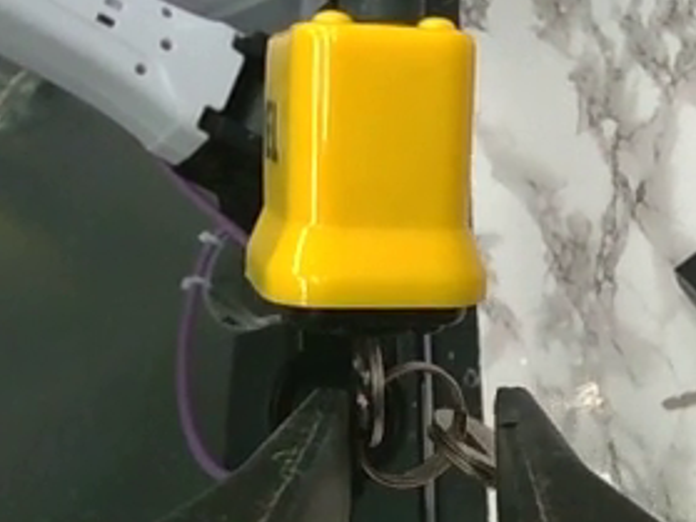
Q: In this picture, how far from the camera is the spot at pixel [76, 318]?
A: 71.8 cm
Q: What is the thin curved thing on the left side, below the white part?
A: It is a purple cable or wire.
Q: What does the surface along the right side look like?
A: White and grey-brown marble pattern
Q: distance the spot at pixel [602, 353] and the spot at pixel [38, 208]
A: 49.5 cm
Q: How far do you reckon the yellow padlock seen at [365, 166] is from the spot at pixel [3, 428]?
A: 64.1 cm
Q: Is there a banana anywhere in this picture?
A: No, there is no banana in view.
Q: Give the depth of the yellow padlock seen at [365, 166] relative to the camera.
A: 11.7 cm
